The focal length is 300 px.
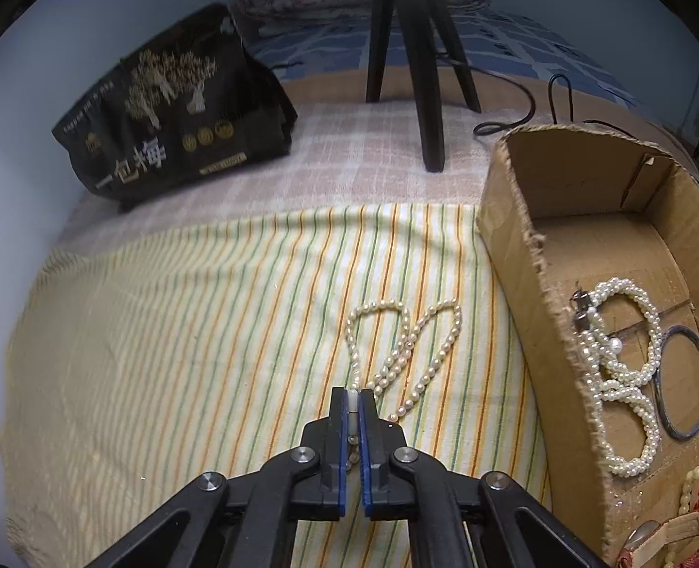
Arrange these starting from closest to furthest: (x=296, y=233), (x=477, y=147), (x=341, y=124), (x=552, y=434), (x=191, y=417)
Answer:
(x=552, y=434) < (x=191, y=417) < (x=296, y=233) < (x=477, y=147) < (x=341, y=124)

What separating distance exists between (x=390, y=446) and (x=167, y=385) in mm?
142

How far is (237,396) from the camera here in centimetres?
13.8

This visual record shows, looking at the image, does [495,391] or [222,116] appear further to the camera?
[222,116]

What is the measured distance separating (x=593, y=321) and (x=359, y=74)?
0.362 metres

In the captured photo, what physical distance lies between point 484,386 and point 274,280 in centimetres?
12.3

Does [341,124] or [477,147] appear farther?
[341,124]

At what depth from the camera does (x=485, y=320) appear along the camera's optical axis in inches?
5.21

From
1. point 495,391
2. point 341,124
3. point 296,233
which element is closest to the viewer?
point 495,391

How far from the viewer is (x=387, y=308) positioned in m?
0.146

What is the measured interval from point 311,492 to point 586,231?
19.5cm

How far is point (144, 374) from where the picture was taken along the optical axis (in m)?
0.155

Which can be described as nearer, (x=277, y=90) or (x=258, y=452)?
(x=258, y=452)

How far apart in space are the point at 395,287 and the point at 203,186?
0.203m

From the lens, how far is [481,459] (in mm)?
102

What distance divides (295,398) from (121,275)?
20.1 cm

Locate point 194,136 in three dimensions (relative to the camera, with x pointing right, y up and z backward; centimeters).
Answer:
(-12.9, 12.9, -20.7)

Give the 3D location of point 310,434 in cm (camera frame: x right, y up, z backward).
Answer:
(-1.3, -4.9, -8.8)

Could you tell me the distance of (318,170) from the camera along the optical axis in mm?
214

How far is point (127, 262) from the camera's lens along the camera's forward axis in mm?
211

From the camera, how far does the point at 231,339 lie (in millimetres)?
155

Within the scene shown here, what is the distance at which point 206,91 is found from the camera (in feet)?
0.583

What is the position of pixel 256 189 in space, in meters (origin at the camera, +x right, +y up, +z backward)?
(-0.073, 0.076, -0.219)
